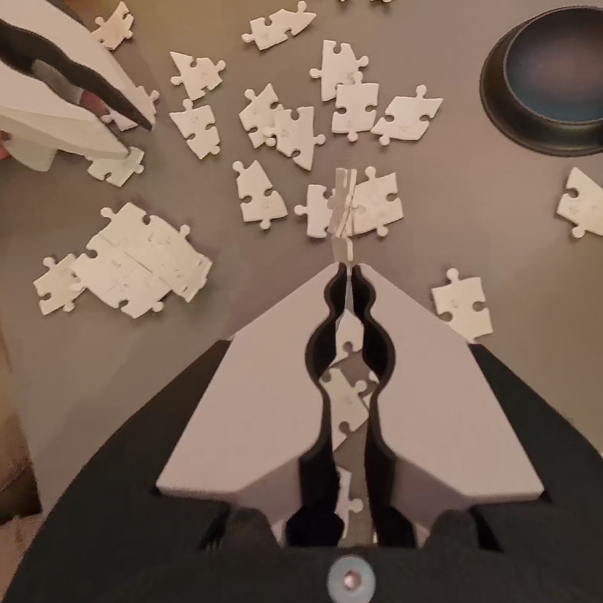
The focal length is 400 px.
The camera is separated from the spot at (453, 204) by 21 cm.
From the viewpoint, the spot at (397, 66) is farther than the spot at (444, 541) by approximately 18 cm.
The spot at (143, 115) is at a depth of 24 cm.
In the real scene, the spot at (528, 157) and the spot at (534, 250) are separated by 5 cm, point to point.
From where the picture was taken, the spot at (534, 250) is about 19 cm away.
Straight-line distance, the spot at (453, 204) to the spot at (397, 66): 10 cm.
